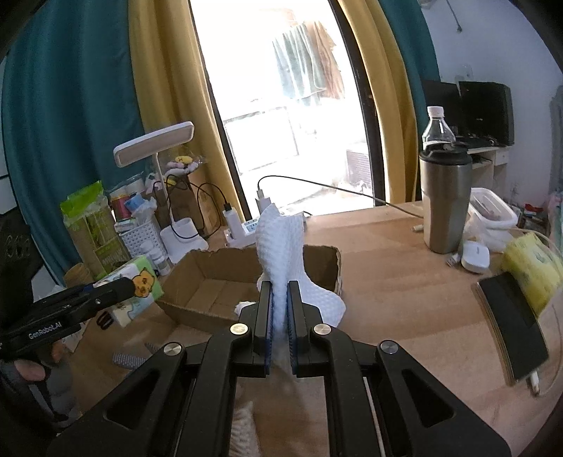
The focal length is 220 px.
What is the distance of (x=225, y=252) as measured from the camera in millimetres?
348

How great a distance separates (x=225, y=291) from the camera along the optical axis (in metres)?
0.352

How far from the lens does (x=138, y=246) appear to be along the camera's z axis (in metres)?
0.465

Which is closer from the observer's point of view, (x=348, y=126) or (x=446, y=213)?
(x=446, y=213)

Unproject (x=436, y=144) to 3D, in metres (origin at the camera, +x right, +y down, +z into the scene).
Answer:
(0.245, -0.132, 0.251)

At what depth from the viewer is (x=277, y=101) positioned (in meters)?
1.602

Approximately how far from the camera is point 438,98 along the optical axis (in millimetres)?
951

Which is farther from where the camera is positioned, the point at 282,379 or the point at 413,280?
the point at 413,280

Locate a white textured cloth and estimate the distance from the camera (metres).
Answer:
[282,246], 0.133 metres

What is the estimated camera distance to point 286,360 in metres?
0.110

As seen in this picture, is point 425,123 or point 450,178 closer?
point 450,178

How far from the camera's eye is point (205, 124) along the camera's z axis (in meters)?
0.549

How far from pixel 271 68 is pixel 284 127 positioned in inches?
21.92

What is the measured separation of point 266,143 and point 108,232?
1.716 m

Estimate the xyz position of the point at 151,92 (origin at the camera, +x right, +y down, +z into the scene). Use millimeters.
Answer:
(-379, -412, 471)

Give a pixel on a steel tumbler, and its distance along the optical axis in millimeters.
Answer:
(444, 200), 240 millimeters

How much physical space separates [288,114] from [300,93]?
221 millimetres

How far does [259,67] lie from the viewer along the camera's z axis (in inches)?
57.11

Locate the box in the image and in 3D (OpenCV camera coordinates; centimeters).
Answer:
(211,281), at (-12.5, 9.7, 38.4)

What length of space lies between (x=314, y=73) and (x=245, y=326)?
172.1 cm
